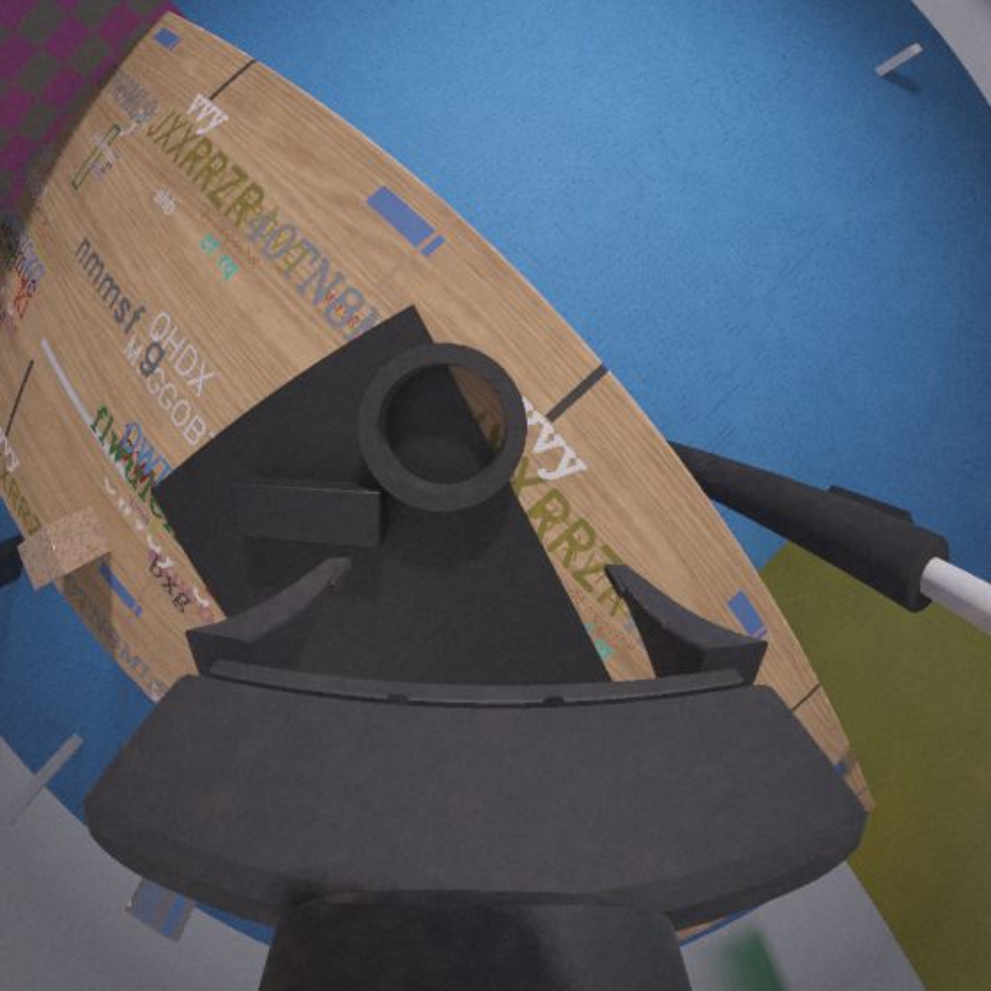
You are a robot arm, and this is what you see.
the roll of tape @ (397, 471) fingertip range: 11 centimetres
jaw tips to the box @ (62, 547) forward along the tool axis: 6 centimetres
lens-to-surface at (409, 545) distance: 29 centimetres
required lateral move for the box @ (62, 547): left
gripper line to the box @ (62, 547), vertical (wrist cam): 3 centimetres down
